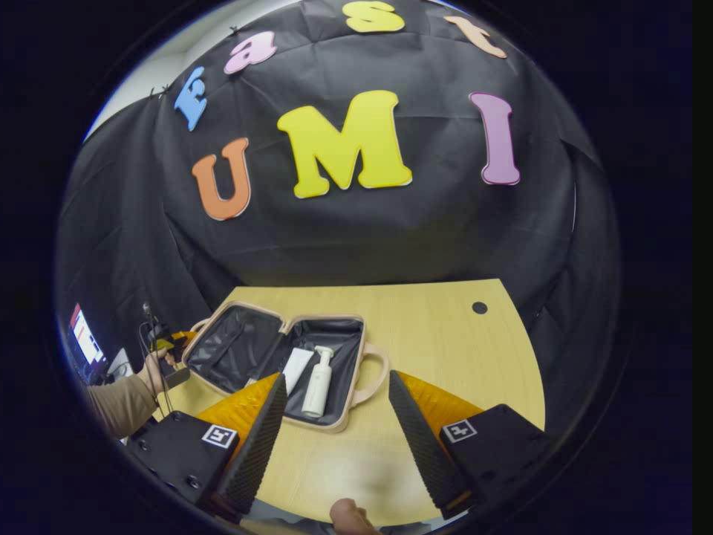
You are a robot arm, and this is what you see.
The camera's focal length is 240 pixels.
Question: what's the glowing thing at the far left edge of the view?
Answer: A screen, maybe a laptop.

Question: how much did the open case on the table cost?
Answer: Can't tell from the photo.

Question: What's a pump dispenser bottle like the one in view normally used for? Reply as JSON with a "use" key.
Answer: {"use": "dispensing liquids such as soap or lotion"}

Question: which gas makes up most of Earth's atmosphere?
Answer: Nitrogen.

Question: Are the camera and pixel column 212, row 138 less than 18 inches apart? True or false?
Answer: False.

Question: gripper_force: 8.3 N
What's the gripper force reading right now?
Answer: The gripper force reads 8.3 N.

Question: How far away does the wooden table near column 454, row 349 sit from the point where this was shot (inches)?
Answer: 21.1

